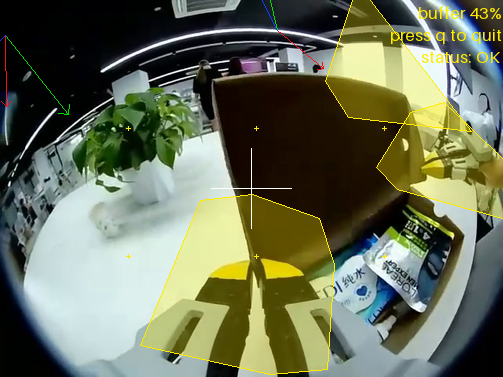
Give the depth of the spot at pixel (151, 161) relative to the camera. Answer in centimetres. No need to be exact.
34
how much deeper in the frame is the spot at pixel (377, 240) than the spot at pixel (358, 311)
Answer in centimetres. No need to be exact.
5
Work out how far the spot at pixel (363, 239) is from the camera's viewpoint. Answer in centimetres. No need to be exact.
19
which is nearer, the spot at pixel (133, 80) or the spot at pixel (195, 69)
spot at pixel (133, 80)
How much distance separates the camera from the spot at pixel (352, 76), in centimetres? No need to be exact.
386
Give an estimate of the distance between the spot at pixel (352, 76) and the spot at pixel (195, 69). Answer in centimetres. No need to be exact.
558
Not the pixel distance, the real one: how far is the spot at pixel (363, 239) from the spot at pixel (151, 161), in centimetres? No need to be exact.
45
